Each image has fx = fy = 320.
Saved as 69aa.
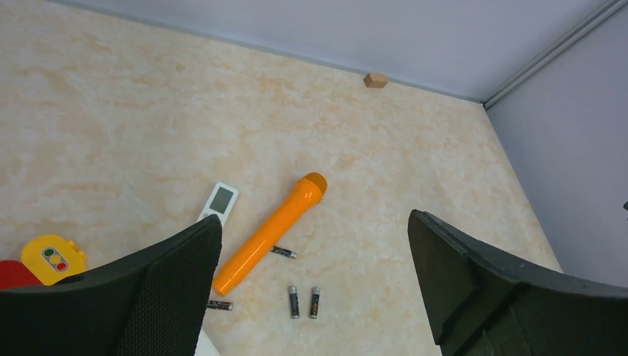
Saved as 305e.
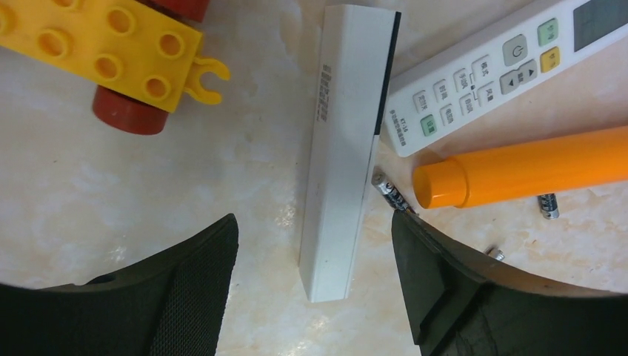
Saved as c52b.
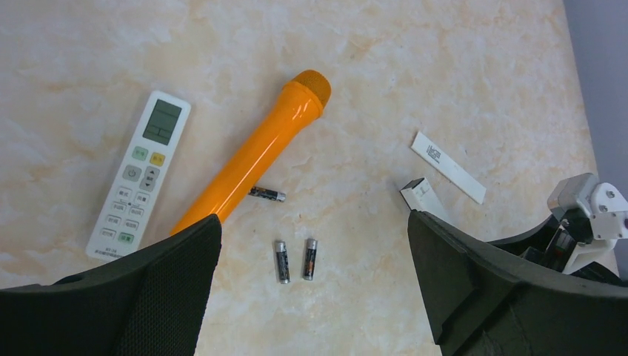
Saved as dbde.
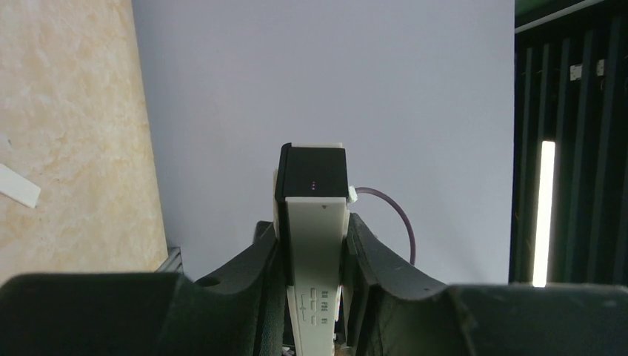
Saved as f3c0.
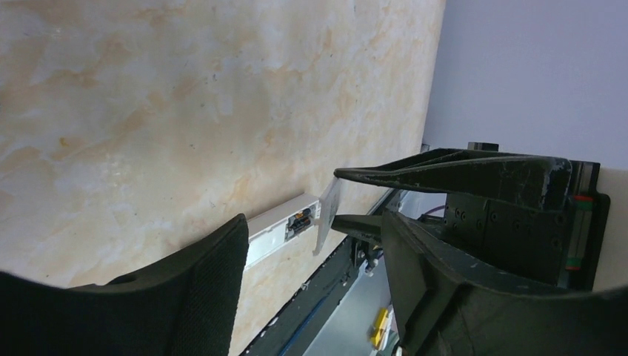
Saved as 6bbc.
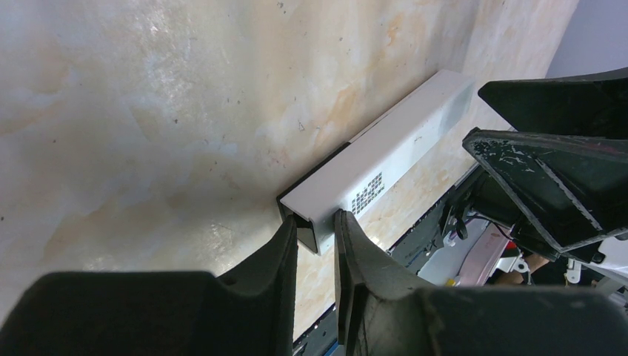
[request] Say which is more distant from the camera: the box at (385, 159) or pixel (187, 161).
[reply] box at (385, 159)
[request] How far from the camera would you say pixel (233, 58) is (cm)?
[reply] 10.2
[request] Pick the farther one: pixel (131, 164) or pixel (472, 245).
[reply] pixel (472, 245)
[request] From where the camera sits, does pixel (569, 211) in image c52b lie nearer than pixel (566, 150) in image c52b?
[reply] yes
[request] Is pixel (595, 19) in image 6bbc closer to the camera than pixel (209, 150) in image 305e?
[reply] no
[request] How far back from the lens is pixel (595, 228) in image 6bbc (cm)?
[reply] 16.4
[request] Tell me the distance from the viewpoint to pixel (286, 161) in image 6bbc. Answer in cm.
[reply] 14.3
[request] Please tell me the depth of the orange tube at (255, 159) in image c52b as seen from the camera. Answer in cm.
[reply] 30.1
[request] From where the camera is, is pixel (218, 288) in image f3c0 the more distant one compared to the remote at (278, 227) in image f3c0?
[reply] no
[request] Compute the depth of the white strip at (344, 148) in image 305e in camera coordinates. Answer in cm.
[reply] 14.6
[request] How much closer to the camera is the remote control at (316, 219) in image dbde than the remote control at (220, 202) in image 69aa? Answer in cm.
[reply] 35.0
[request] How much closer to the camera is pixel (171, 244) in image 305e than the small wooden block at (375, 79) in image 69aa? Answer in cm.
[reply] 57.1
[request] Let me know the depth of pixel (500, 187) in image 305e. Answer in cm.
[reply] 17.5
